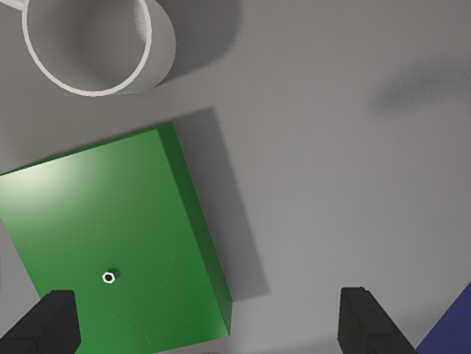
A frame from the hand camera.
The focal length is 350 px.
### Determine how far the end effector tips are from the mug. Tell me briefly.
About 26.6cm straight-line.

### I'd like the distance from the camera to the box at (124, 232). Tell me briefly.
Depth: 28.5cm.

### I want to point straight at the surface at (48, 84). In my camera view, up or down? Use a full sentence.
It has to go up to point at the surface at (48, 84).

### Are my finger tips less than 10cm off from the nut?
nope

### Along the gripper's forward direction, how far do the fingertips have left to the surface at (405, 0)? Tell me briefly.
The surface at (405, 0) is 21.4cm ahead.

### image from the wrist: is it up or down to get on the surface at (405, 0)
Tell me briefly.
Up in the wrist-cam view.

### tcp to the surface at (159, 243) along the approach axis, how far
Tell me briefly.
Still 16.8cm.

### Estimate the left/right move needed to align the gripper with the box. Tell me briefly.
8.3cm left, more or less.

